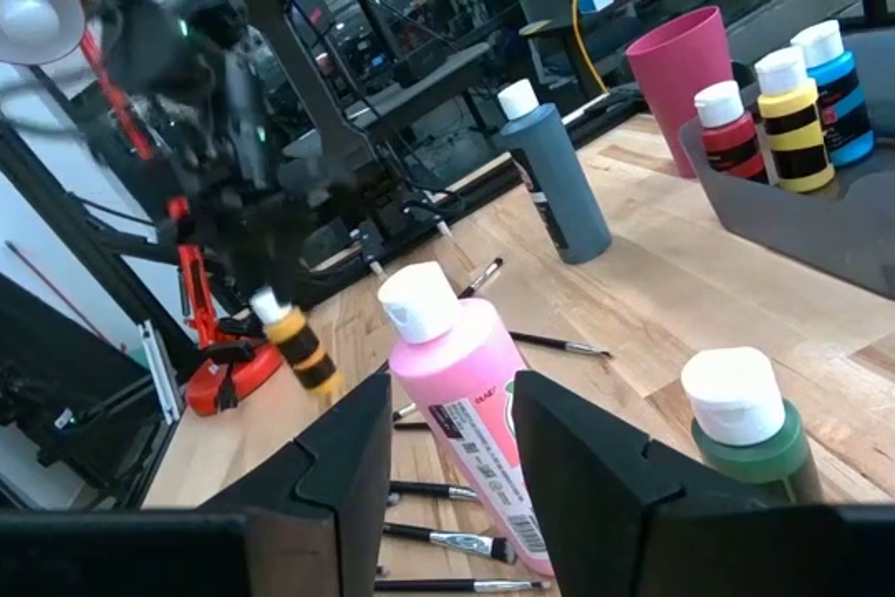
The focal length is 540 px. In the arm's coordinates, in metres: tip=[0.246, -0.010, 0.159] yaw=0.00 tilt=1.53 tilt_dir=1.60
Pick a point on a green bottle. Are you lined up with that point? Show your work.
Green bottle: pixel (748, 430)
Spot straight below the gripper: below the picture
Gap right in the picture ≈ 0.060 m
Gap up in the picture ≈ 0.044 m
Picture right, in the arm's axes = (cos(yaw), sin(yaw)) = (cos(0.00), sin(0.00)) = (1.000, 0.000)
Picture up, in the arm's axes = (-sin(yaw), cos(yaw)) = (0.000, 1.000)
Move = gap right · picture right + gap up · picture up = 0.060 · (1.000, 0.000) + 0.044 · (0.000, 1.000) = (0.060, 0.044) m
Goal = tip + move = (0.246, -0.010) + (0.060, 0.044) = (0.306, 0.034) m
Distance to move = √(0.060² + 0.044²) = 0.074 m
Lined up (within 0.02 m)? 0.074 ≥ 0.02, so no
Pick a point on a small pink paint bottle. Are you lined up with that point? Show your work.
Small pink paint bottle: pixel (456, 362)
Spot straight below the gripper: below the picture
Gap right in the picture ≈ -0.015 m
Gap up in the picture ≈ 0.082 m
Picture right, in the arm's axes = (cos(yaw), sin(yaw)) = (cos(0.00), sin(0.00)) = (1.000, 0.000)
Picture up, in the arm's axes = (-sin(yaw), cos(yaw)) = (0.000, 1.000)
Move = gap right · picture right + gap up · picture up = -0.015 · (1.000, 0.000) + 0.082 · (0.000, 1.000) = (-0.015, 0.082) m
Goal = tip + move = (0.246, -0.010) + (-0.015, 0.082) = (0.231, 0.072) m
Distance to move = √((-0.015)² + 0.082²) = 0.083 m
Lined up (within 0.02 m)? 0.083 ≥ 0.02, so no
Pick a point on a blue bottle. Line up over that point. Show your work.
Blue bottle: pixel (827, 58)
Spot straight below the gripper: below the picture
Gap right in the picture ≈ 0.280 m
Gap up in the picture ≈ 0.323 m
Picture right, in the arm's axes = (cos(yaw), sin(yaw)) = (cos(0.00), sin(0.00)) = (1.000, 0.000)
Picture up, in the arm's axes = (-sin(yaw), cos(yaw)) = (0.000, 1.000)
Move = gap right · picture right + gap up · picture up = 0.280 · (1.000, 0.000) + 0.323 · (0.000, 1.000) = (0.280, 0.323) m
Goal = tip + move = (0.246, -0.010) + (0.280, 0.323) = (0.526, 0.313) m
Distance to move = √(0.280² + 0.323²) = 0.427 m
Lined up before the move (within 0.02 m)? 0.427 ≥ 0.02, so no
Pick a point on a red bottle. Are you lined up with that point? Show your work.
Red bottle: pixel (728, 130)
Spot straight below the gripper: below the picture
Gap right in the picture ≈ 0.196 m
Gap up in the picture ≈ 0.304 m
Picture right, in the arm's axes = (cos(yaw), sin(yaw)) = (cos(0.00), sin(0.00)) = (1.000, 0.000)
Picture up, in the arm's axes = (-sin(yaw), cos(yaw)) = (0.000, 1.000)
Move = gap right · picture right + gap up · picture up = 0.196 · (1.000, 0.000) + 0.304 · (0.000, 1.000) = (0.196, 0.304) m
Goal = tip + move = (0.246, -0.010) + (0.196, 0.304) = (0.442, 0.294) m
Distance to move = √(0.196² + 0.304²) = 0.362 m
Lined up (within 0.02 m)? 0.362 ≥ 0.02, so no
